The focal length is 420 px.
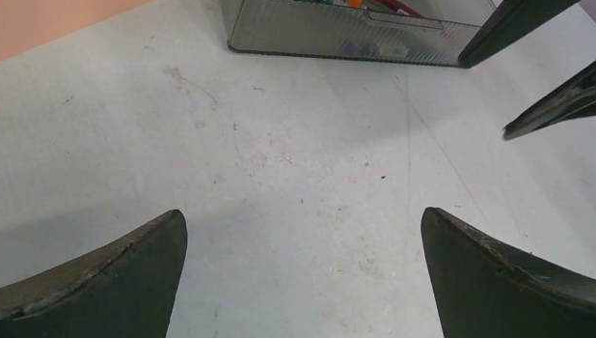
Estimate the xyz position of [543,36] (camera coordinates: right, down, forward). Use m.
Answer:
(0.293, -0.158, 0.485)

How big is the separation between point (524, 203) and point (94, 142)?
0.312 meters

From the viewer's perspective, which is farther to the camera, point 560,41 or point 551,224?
point 560,41

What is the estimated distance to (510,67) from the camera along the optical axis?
0.422 meters

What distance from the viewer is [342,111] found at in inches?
11.87

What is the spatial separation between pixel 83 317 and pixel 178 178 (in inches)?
5.92

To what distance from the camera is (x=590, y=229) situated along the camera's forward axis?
0.344 metres

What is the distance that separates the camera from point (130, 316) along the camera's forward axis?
4.11 inches

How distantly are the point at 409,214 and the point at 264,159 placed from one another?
0.105 metres

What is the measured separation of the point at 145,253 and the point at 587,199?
0.390 m

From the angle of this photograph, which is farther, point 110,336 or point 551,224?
point 551,224

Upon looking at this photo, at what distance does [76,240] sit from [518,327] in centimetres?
18.7

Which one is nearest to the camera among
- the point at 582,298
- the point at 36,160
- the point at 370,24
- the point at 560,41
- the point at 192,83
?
the point at 582,298

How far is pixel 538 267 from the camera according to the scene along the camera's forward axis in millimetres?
90

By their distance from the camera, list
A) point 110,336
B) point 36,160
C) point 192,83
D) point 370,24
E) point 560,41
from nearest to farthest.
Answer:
point 110,336 → point 36,160 → point 192,83 → point 370,24 → point 560,41

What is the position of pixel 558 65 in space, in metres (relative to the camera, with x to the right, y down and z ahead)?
(0.299, -0.119, 0.465)

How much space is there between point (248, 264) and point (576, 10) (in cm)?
60.0

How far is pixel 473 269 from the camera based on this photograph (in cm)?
10.3

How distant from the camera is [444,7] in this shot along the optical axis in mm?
412

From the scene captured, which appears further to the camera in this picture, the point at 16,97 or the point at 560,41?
the point at 560,41

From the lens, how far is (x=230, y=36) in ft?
0.908

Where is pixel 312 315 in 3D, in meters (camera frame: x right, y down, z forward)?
(0.008, 0.078, 0.220)

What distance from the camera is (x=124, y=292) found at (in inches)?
3.99
